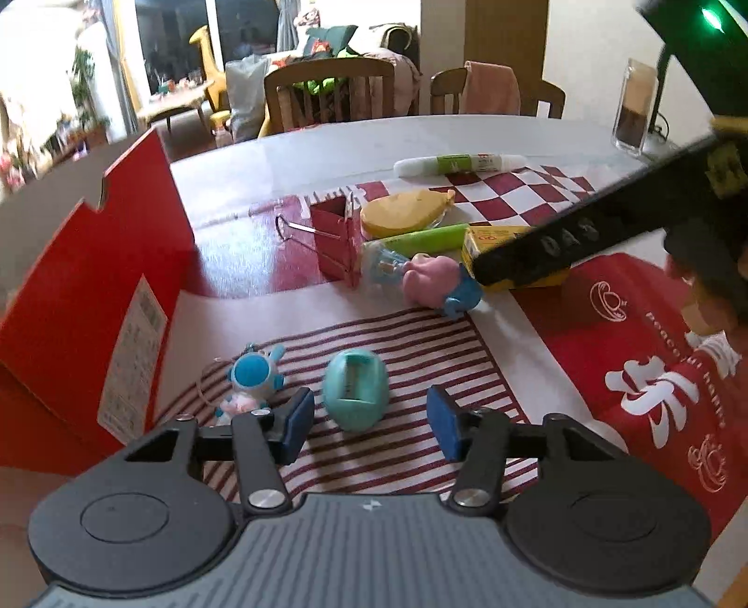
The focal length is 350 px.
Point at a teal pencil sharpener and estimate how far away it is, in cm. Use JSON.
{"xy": [356, 391], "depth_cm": 14.8}
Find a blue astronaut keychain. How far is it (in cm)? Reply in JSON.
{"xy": [255, 374], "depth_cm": 15.9}
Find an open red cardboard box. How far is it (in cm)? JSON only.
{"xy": [94, 290], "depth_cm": 12.2}
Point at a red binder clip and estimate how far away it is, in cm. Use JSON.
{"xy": [334, 243], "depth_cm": 20.6}
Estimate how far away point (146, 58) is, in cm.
280.0
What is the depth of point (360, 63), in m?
0.959
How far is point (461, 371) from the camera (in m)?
0.176
